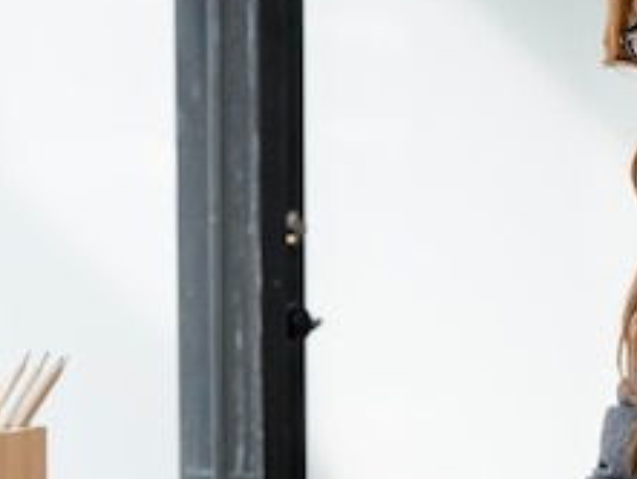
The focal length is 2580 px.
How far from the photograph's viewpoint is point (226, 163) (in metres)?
3.74

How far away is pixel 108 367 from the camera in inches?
143

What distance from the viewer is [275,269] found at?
3.74 m

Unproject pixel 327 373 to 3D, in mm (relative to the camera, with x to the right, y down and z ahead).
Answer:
(14, 215, 4140)

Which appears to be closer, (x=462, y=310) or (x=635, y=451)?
(x=635, y=451)

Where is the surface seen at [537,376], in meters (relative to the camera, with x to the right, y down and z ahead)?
(0.37, 0.23, 4.33)

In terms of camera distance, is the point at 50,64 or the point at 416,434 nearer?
the point at 50,64

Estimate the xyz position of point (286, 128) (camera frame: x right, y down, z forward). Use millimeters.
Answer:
(-46, -160, 3739)

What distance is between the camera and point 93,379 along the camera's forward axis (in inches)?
143

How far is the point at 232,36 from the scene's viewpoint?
3.71m

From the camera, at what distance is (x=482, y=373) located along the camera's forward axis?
4.29 metres

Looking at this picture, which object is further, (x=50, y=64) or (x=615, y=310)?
(x=615, y=310)

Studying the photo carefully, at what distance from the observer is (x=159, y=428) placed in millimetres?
3719

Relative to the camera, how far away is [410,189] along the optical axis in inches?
166

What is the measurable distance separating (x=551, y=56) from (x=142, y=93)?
36.7 inches

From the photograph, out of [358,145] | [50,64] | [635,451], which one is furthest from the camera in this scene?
[358,145]

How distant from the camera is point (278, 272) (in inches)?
147

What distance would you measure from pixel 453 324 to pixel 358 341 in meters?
0.19

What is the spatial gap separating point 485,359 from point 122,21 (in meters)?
1.00

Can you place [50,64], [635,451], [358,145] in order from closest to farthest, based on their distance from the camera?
[635,451], [50,64], [358,145]

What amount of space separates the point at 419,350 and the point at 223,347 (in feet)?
1.85

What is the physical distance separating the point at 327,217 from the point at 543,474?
61 centimetres

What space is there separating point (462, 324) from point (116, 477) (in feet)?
2.73
